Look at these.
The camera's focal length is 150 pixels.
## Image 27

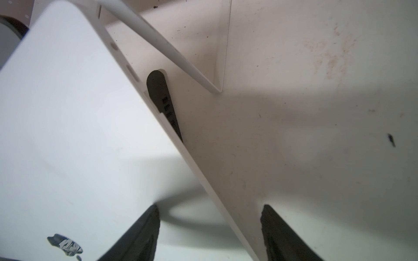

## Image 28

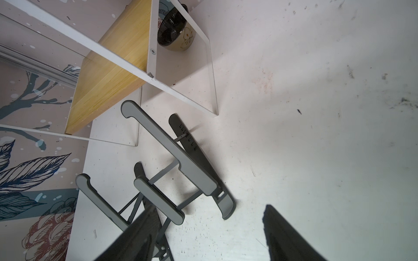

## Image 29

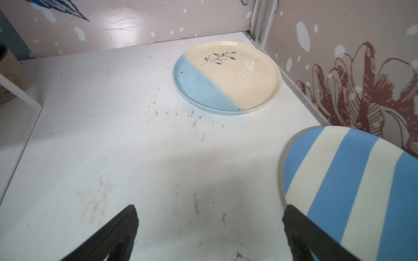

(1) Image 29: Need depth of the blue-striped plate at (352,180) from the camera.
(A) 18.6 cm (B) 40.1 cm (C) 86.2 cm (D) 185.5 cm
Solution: A
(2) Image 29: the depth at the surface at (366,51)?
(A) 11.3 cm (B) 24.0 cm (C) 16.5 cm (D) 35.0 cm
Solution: B
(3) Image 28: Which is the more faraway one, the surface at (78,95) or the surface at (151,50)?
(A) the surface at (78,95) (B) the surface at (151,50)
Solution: A
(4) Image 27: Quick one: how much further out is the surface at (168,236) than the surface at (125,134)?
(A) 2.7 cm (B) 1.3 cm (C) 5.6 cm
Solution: A
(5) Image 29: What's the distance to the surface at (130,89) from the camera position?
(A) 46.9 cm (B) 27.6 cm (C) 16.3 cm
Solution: B
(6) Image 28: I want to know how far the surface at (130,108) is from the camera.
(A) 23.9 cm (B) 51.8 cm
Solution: A
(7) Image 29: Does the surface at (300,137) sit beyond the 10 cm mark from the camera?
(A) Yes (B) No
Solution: A
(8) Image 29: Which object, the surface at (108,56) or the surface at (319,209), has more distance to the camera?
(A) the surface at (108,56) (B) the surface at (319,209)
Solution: A
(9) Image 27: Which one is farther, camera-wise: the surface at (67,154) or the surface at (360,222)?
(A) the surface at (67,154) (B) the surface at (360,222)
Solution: B
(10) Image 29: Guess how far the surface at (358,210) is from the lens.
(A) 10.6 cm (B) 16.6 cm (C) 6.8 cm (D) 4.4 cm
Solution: B
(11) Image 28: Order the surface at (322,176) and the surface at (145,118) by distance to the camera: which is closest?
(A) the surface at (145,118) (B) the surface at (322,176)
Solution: B
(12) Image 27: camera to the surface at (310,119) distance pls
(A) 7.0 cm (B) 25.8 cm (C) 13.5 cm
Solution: C
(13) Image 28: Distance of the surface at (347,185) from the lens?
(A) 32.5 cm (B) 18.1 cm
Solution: B
